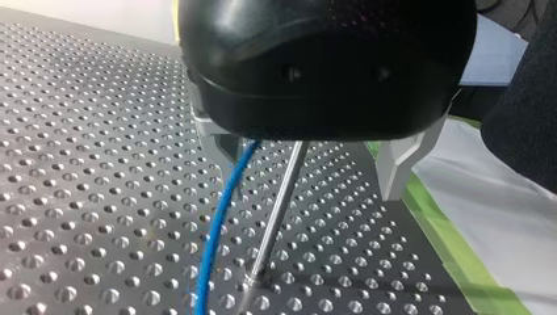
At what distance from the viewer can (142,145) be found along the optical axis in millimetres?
337

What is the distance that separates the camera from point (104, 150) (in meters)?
0.312

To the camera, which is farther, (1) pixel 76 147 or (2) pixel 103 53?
(2) pixel 103 53

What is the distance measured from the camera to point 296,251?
273 mm

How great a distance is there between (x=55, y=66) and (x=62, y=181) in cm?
21.4

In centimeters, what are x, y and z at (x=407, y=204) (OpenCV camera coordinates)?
(11.9, 3.3, 38.0)

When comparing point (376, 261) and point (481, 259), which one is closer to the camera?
point (376, 261)

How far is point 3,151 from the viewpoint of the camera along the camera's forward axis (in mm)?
275

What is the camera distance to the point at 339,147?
0.451m

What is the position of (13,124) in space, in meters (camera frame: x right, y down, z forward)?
(-0.206, -0.035, 0.307)

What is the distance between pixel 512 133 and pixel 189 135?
563mm

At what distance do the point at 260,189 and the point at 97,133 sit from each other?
0.465 ft

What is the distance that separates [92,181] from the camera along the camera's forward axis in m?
0.275

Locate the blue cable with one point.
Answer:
[221, 222]

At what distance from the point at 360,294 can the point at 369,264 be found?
0.099ft

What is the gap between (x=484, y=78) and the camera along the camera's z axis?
750 millimetres

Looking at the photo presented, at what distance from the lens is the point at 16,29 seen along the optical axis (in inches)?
18.71

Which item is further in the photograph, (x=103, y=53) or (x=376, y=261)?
(x=103, y=53)

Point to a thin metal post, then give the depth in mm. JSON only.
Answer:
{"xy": [275, 210], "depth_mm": 216}
